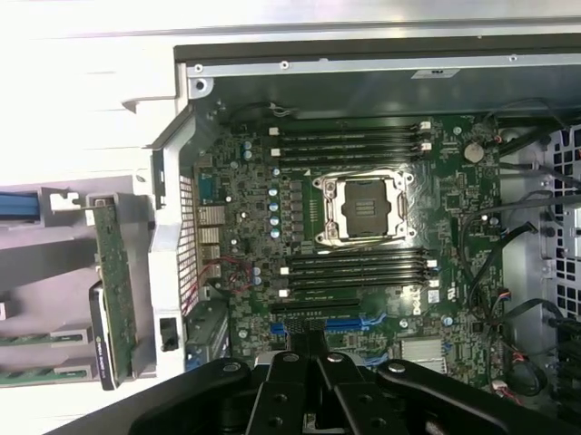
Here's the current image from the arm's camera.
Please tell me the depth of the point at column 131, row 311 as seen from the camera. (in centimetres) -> It's roughly 34.9 cm from the lens.
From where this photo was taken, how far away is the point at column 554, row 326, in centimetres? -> Looks like 36.9 cm.
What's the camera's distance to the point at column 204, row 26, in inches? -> 14.6 in from the camera.
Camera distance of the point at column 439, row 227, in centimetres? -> The camera is 36.5 cm from the point at column 439, row 227.
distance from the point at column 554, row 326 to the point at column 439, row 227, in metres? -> That's roughly 0.161 m.
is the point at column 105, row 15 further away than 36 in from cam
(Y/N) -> N
